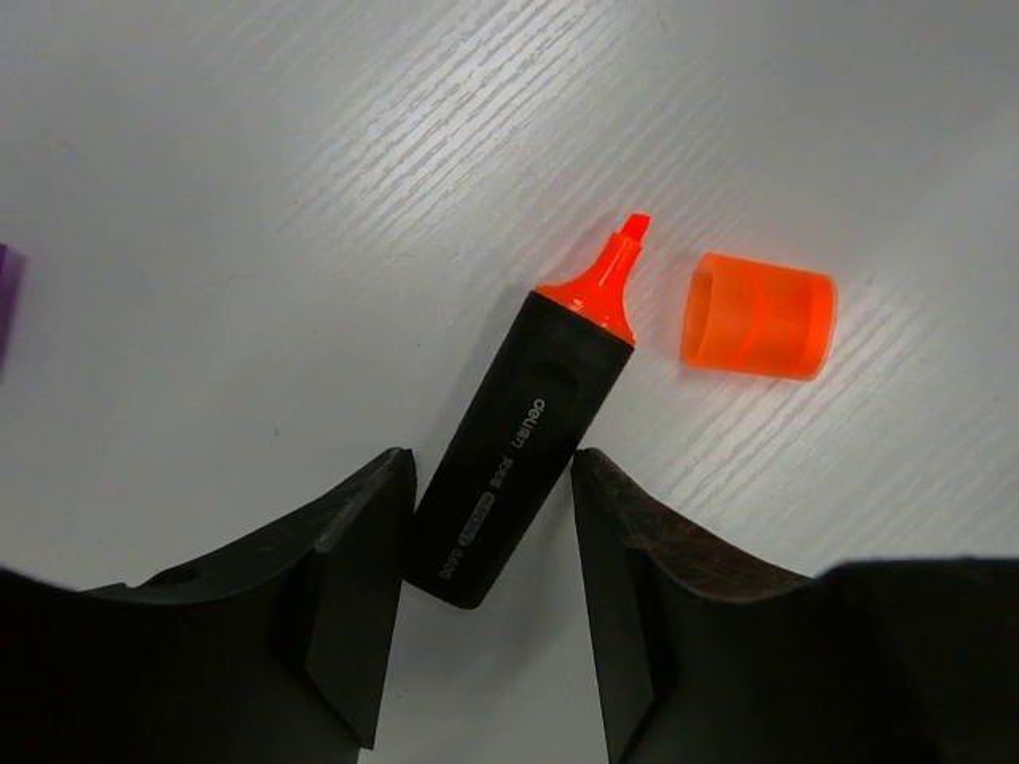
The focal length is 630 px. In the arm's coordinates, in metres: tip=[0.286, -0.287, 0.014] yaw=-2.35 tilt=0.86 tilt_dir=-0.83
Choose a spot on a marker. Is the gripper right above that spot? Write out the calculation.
Marker: pixel (564, 354)
Where the gripper would land: (489, 458)
Error right in the image ≈ 0.016 m
Error up in the image ≈ 0.025 m
Image right, in the arm's axes = (cos(yaw), sin(yaw)) = (cos(-2.35), sin(-2.35)) = (-0.703, -0.711)
Image up, in the arm's axes = (-sin(yaw), cos(yaw)) = (0.711, -0.703)
Move = error right · image right + error up · image up = 0.016 · (-0.703, -0.711) + 0.025 · (0.711, -0.703) = (0.007, -0.029) m
Target = tip + move = (0.286, -0.287) + (0.007, -0.029) = (0.293, -0.316) m
Distance to move = √(0.007² + (-0.029)²) = 0.030 m
Lined up (within 0.02 m)? 0.030 ≥ 0.02, so no
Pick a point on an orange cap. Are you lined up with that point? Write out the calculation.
Orange cap: pixel (758, 317)
Where the gripper would land: (489, 458)
Error right in the image ≈ 0.062 m
Error up in the image ≈ 0.033 m
Image right, in the arm's axes = (cos(yaw), sin(yaw)) = (cos(-2.35), sin(-2.35)) = (-0.703, -0.711)
Image up, in the arm's axes = (-sin(yaw), cos(yaw)) = (0.711, -0.703)
Move = error right · image right + error up · image up = 0.062 · (-0.703, -0.711) + 0.033 · (0.711, -0.703) = (-0.020, -0.067) m
Target = tip + move = (0.286, -0.287) + (-0.020, -0.067) = (0.266, -0.354) m
Distance to move = √((-0.020)² + (-0.067)²) = 0.070 m
Lined up (within 0.02 m)? 0.070 ≥ 0.02, so no
